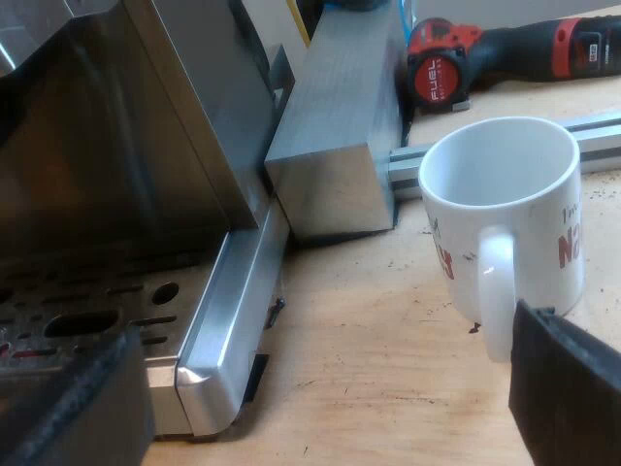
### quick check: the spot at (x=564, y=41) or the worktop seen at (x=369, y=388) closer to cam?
worktop seen at (x=369, y=388)

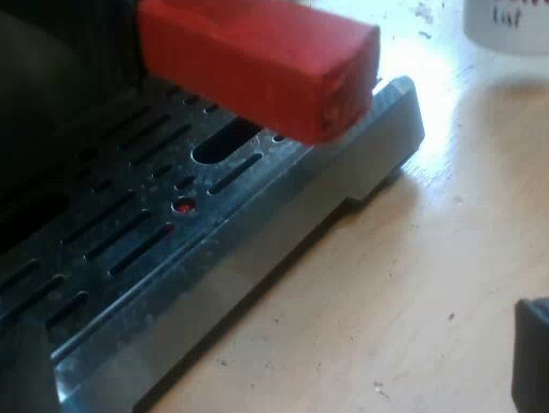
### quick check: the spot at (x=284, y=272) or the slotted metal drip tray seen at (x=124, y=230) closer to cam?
slotted metal drip tray seen at (x=124, y=230)

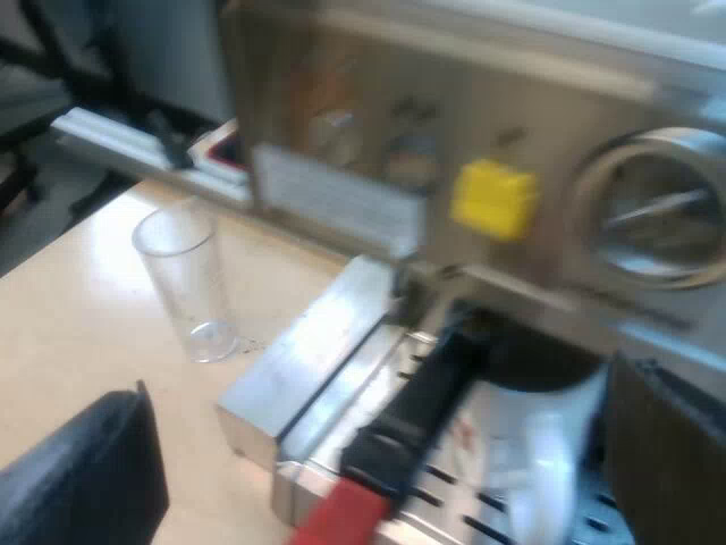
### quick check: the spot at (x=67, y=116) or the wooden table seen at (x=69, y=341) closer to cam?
wooden table seen at (x=69, y=341)

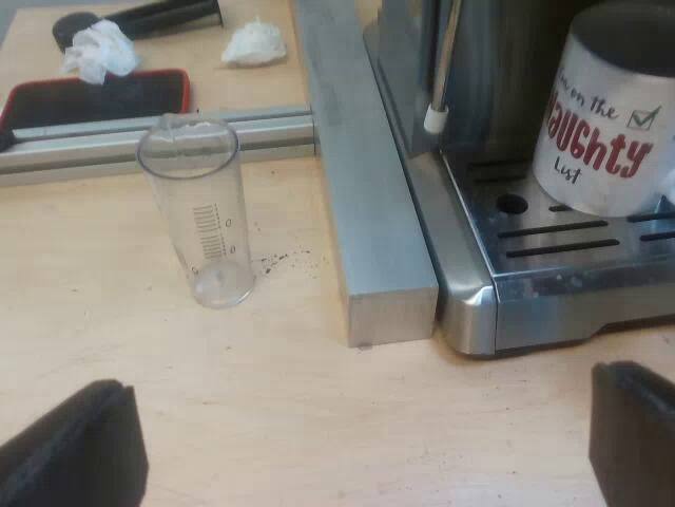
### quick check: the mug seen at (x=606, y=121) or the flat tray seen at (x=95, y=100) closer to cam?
mug

